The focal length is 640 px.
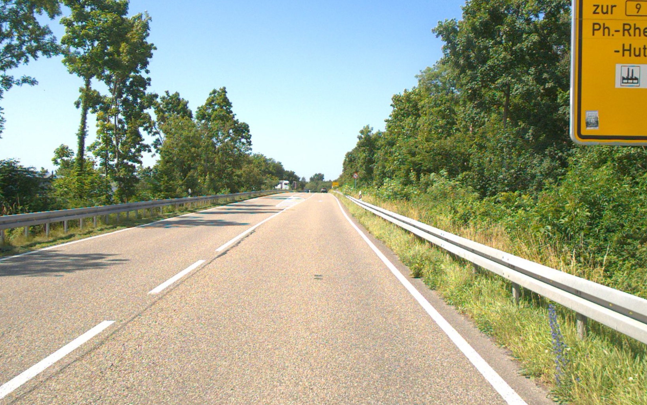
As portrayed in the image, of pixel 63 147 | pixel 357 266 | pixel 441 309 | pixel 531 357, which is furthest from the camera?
pixel 63 147

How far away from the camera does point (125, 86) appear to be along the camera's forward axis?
49.8 metres

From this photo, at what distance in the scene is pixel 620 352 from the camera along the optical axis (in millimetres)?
4787

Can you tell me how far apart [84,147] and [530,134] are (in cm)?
2500

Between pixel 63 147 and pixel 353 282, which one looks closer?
pixel 353 282

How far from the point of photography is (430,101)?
5234 centimetres

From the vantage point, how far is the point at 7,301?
8620mm

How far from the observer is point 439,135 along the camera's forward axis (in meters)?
51.2

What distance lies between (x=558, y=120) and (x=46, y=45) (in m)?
23.5

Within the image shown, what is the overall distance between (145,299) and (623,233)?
812 centimetres

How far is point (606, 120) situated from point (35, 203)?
69.7 ft

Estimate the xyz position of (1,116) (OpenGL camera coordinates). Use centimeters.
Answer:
(-1243, 316, -2469)

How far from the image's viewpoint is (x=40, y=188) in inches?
987

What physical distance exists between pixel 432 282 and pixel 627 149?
11.6 feet

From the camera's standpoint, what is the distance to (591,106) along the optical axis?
7182mm

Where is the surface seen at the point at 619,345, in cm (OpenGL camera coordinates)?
(224, -103, -478)

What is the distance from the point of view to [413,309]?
8.22 metres

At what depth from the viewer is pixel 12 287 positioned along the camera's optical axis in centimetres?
977

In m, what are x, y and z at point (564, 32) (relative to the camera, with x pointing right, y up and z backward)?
(2.91, 1.95, -7.57)

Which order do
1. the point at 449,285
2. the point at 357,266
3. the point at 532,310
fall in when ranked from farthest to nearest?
the point at 357,266, the point at 449,285, the point at 532,310

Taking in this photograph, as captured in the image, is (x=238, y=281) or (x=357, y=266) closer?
(x=238, y=281)

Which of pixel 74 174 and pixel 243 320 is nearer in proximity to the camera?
pixel 243 320

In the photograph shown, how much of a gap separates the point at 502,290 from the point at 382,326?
5.91 ft
